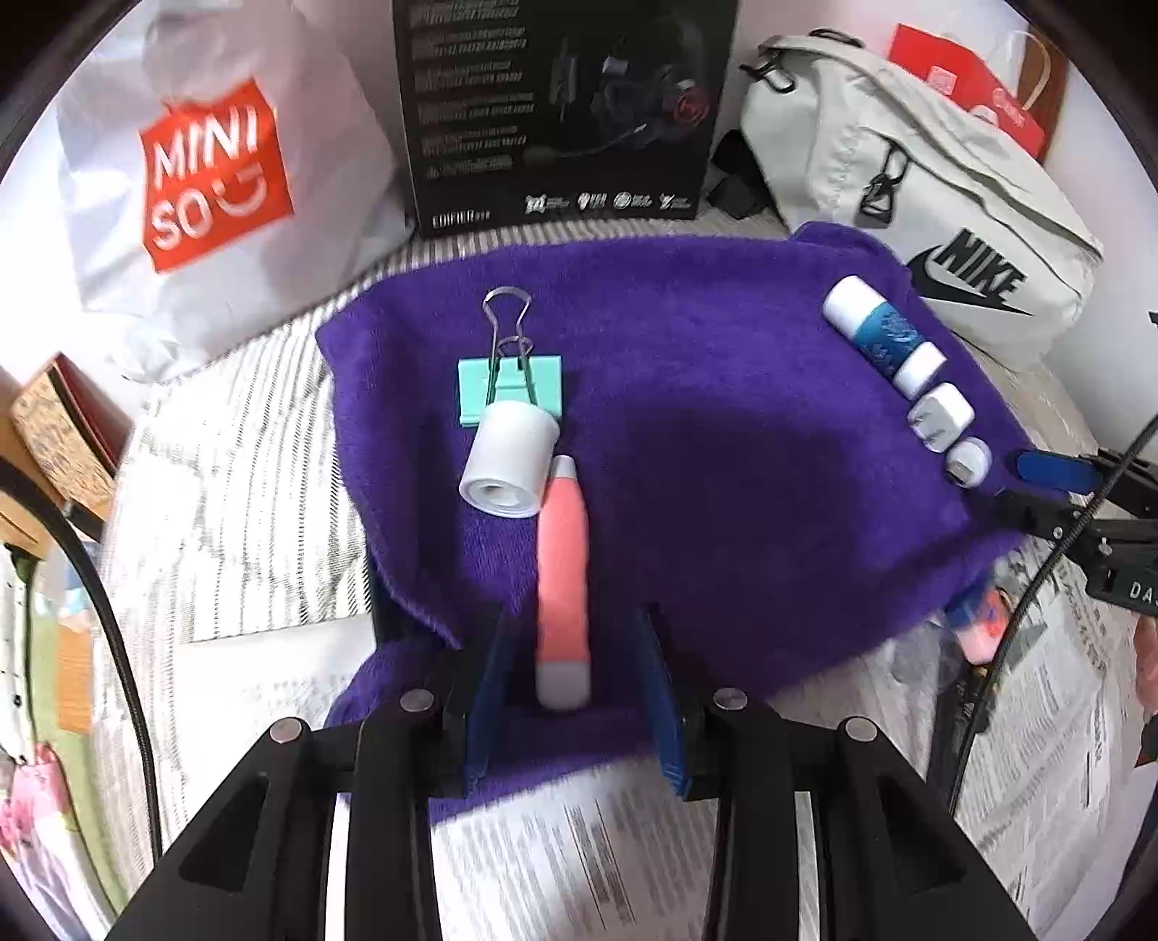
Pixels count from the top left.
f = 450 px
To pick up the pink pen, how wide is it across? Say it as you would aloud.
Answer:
fifteen millimetres
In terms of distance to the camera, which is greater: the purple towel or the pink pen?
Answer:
the purple towel
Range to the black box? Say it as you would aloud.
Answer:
two hundred twelve millimetres
